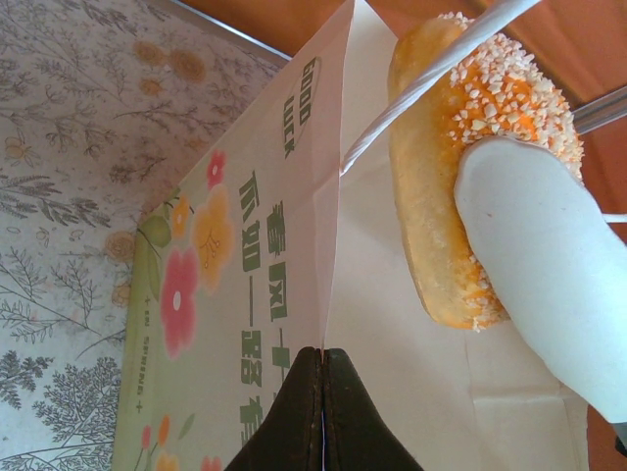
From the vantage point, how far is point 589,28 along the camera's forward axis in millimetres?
523

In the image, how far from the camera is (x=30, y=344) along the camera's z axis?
0.846 ft

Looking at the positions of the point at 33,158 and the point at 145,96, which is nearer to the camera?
the point at 33,158

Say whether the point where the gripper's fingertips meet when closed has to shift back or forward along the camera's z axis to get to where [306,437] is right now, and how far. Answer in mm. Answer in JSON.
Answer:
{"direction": "back", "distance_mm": 40}

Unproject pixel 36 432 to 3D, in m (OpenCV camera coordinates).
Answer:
(-0.181, 0.129, 0.246)

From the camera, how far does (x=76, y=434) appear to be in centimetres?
25.8

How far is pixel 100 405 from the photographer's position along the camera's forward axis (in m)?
0.27

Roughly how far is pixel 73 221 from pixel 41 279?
0.05 metres

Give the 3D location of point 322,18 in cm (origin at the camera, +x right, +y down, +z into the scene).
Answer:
(1.1, -27.7, 48.7)

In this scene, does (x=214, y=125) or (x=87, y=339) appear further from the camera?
(x=214, y=125)

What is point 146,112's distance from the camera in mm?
361

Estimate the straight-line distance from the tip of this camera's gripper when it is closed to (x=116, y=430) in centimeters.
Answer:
25.0

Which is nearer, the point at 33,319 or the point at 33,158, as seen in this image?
the point at 33,319

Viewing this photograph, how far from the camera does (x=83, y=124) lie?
32.2 centimetres

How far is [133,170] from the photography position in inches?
13.26

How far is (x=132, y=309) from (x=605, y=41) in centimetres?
69.8

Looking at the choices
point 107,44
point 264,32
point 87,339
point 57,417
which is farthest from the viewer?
point 264,32

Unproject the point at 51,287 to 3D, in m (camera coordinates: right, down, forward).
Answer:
(-0.190, 0.039, 0.274)

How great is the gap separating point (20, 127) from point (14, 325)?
151 mm

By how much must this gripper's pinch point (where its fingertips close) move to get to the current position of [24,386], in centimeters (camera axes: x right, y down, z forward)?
(-19.3, 6.7, 15.4)

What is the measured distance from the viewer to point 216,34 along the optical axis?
45.0cm

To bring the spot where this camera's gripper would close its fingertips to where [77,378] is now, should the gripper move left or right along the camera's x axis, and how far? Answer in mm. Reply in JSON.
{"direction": "left", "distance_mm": 169}

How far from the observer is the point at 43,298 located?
26.9 centimetres

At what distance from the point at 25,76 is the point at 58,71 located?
2.5cm

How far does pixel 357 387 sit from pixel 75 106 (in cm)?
35.6

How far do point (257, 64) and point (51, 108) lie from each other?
240 millimetres

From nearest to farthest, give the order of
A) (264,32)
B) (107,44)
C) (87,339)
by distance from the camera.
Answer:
(87,339)
(107,44)
(264,32)
